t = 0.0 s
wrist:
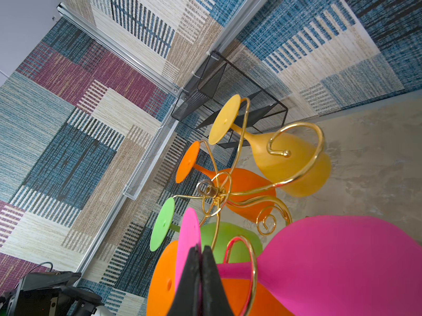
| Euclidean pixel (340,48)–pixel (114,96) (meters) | 0.785 |
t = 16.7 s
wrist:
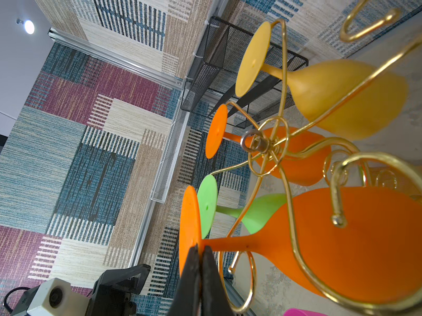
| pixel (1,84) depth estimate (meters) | 1.603 |
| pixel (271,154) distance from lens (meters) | 0.167 |
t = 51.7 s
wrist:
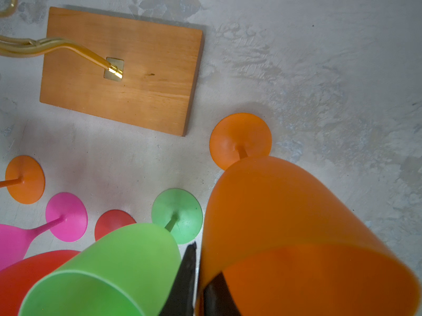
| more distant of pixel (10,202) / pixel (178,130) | pixel (10,202) |
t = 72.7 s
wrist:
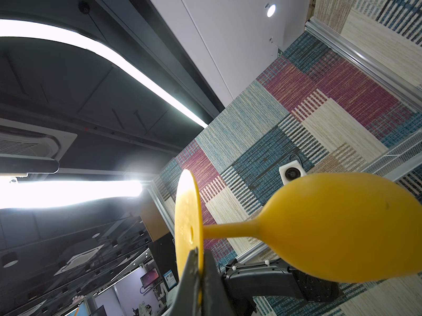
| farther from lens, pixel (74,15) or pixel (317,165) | pixel (74,15) |
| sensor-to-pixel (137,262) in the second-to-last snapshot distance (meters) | 0.102 |
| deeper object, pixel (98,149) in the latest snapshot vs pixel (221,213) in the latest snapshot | pixel (98,149) in the latest snapshot |
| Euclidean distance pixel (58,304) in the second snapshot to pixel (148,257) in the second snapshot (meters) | 0.540 |
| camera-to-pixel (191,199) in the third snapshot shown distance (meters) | 0.247 |
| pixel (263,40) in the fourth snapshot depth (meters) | 2.514 |
